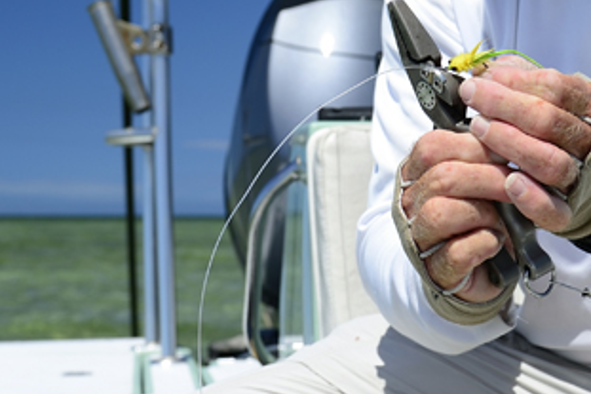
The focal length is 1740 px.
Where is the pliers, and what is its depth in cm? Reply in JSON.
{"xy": [457, 118], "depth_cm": 130.8}
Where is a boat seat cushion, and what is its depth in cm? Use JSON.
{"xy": [339, 219], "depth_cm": 204.8}
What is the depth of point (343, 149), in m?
2.067
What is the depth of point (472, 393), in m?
1.522
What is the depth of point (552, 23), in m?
1.539
